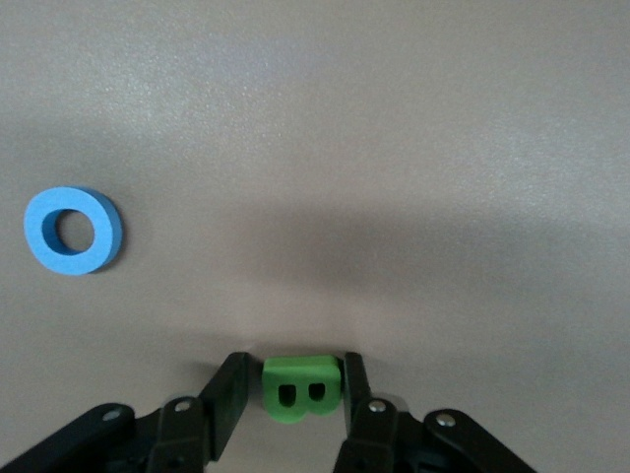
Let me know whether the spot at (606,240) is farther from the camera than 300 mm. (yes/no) No.
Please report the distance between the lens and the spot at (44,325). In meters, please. Close to 0.149 m.
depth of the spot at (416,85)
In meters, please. That's 0.135 m.
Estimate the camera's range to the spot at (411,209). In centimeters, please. The camera is 14.3 cm from the spot at (411,209).
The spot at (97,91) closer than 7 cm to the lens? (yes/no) No.
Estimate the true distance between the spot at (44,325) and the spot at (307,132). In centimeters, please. 12.7 cm or so.
